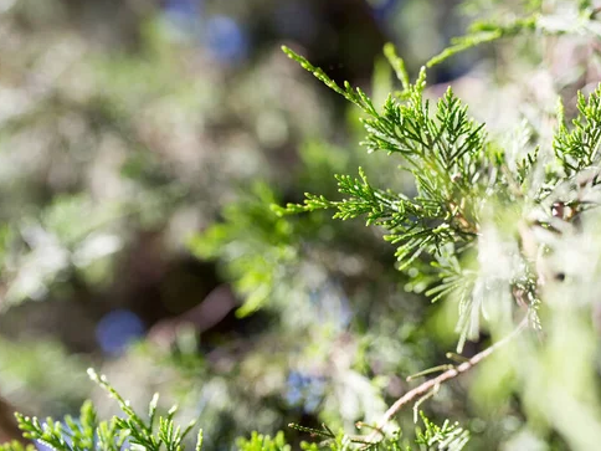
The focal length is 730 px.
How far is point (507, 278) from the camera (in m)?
0.195
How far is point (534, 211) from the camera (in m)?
0.195
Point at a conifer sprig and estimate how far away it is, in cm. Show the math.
Location: (422, 154)
Opposite edges: (385, 47), (442, 249)
Apparent span = √((442 - 385)² + (249 - 47)²) = 210 px
Actual span ≈ 5.4 cm
Depth = focal length × actual span / apparent span = 730 × 5.4 / 210 = 18.8 cm
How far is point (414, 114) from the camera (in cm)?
18.3
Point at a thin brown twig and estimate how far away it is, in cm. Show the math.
Location: (446, 377)
Opposite edges: (368, 439), (528, 322)
Apparent span = √((528 - 368)² + (439 - 322)²) = 198 px
Actual span ≈ 5.4 cm
Depth = focal length × actual span / apparent span = 730 × 5.4 / 198 = 19.9 cm
